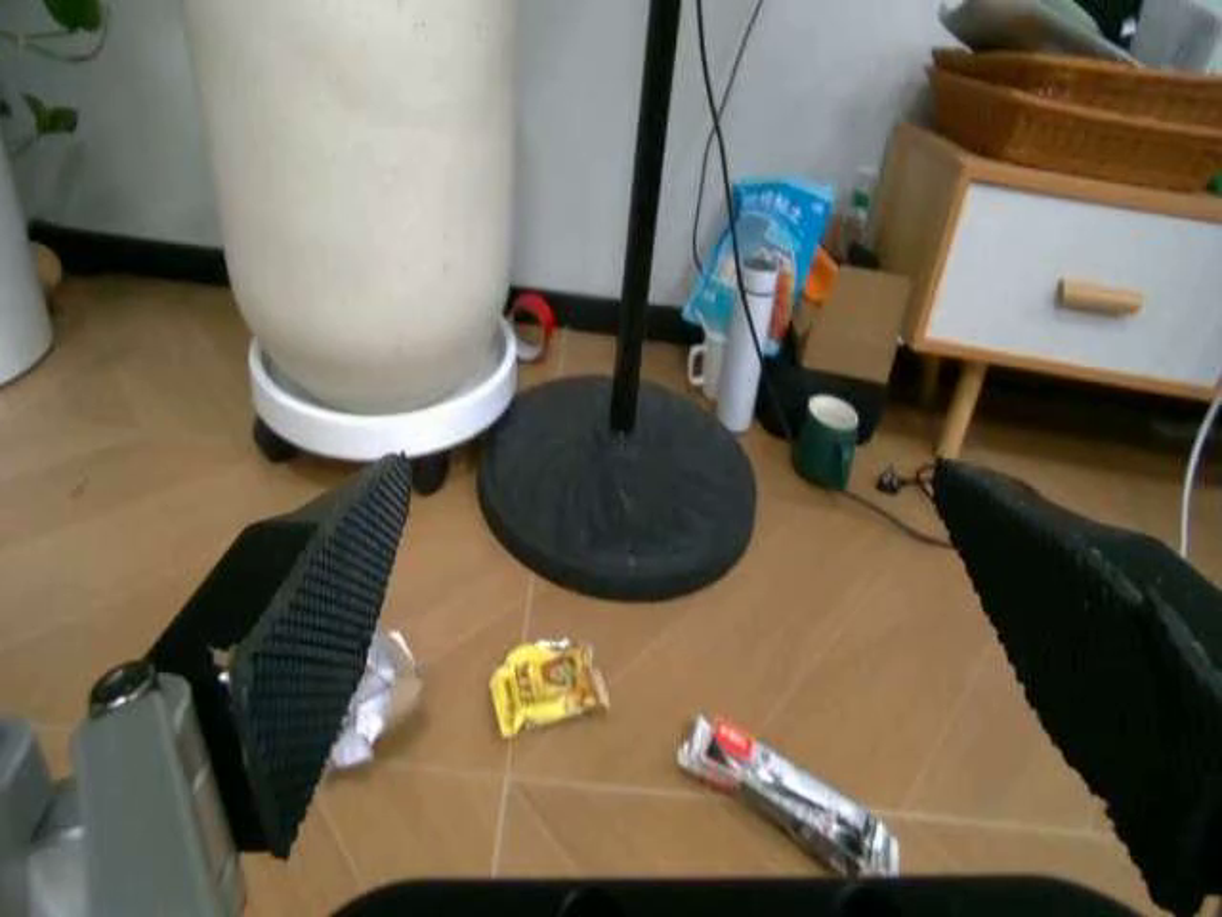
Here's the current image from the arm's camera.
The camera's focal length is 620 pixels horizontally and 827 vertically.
Prompt: Tell me the actual length of the yellow wrapper seen at (547, 682).
[A] 11.9 centimetres
[B] 23.8 centimetres
[C] 6.0 centimetres
Response: [A] 11.9 centimetres

Prompt: what depth is the long thin wrapper seen at (787, 799) at
[A] 60.6 centimetres
[B] 31.3 centimetres
Response: [A] 60.6 centimetres

Prompt: Need depth of the yellow wrapper seen at (547, 682) from the camera.
[A] 34.1 centimetres
[B] 141.0 centimetres
[C] 69.4 centimetres
[D] 16.8 centimetres
Response: [C] 69.4 centimetres

